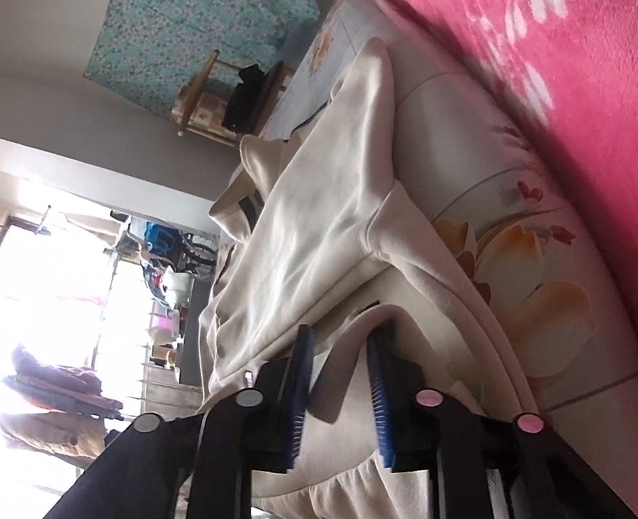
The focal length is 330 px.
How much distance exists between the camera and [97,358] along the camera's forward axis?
2.103 meters

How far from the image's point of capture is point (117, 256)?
2.634 metres

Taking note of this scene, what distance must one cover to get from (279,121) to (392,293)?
0.483 m

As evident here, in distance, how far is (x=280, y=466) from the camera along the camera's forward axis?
6.6 centimetres

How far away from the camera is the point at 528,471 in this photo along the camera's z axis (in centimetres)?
4.7

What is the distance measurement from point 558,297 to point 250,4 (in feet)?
6.209

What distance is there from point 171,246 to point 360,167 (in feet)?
6.917

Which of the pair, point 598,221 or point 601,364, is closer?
point 601,364

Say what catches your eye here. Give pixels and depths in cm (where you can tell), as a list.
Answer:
- pink blanket (627, 115)
- jacket (310, 235): 25.6 cm

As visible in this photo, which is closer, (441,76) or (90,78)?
(441,76)

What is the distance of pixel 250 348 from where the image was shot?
324mm

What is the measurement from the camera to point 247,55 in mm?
1589

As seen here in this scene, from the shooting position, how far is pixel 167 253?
2028 mm

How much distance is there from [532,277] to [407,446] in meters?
0.075

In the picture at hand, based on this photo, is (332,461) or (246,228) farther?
(246,228)

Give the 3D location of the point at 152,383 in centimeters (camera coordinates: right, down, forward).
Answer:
(-133.6, 97.8, 225.9)

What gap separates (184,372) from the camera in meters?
1.515

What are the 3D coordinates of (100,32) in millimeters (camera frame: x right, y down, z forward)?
(-1318, -1315, 1271)
